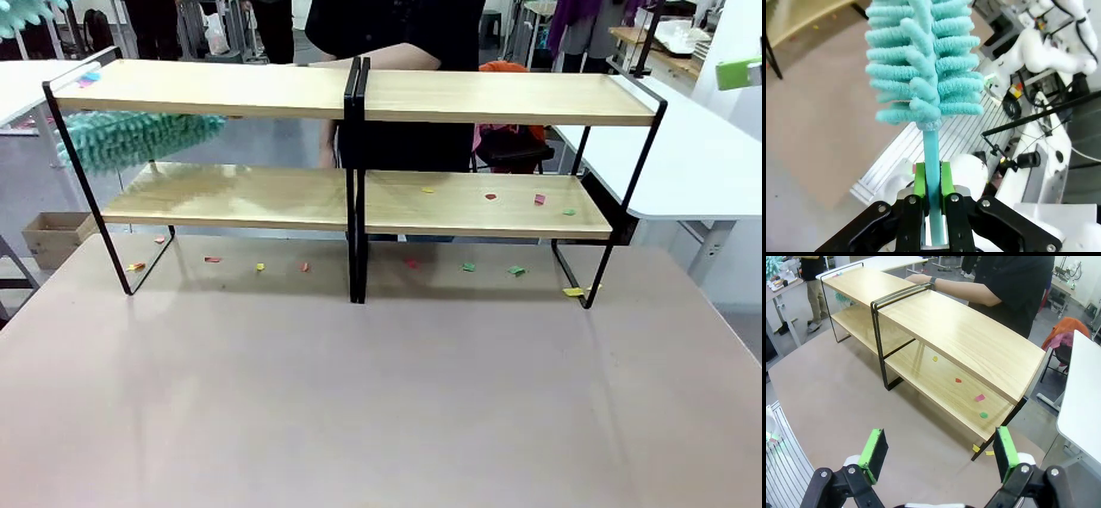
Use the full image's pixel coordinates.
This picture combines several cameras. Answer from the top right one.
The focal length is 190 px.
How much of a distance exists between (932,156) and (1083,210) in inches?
24.71

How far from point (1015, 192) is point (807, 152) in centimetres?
91.5

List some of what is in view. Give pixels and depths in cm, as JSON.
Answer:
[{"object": "teal duster", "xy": [923, 63], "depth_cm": 9.2}]

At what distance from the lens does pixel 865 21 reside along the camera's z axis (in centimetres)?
64.7

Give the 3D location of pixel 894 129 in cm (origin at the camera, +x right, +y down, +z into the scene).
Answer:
(-14.6, -1.4, 62.3)

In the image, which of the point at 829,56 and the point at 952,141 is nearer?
the point at 829,56

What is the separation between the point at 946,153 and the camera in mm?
847

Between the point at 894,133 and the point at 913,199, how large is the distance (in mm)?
532

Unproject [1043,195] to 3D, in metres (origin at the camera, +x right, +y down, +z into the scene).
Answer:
(0.663, 0.383, 1.016)

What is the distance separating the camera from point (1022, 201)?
890mm

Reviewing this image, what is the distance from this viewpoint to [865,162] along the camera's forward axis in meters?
0.55

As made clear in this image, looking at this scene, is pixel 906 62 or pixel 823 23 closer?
pixel 906 62

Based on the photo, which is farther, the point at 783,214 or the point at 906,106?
the point at 783,214

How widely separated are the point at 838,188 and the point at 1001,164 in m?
0.78

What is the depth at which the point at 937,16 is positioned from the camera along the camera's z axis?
0.09 metres

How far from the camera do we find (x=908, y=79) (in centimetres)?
9.9

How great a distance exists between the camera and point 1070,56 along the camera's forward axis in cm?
76.4

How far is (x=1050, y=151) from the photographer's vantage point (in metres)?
1.18
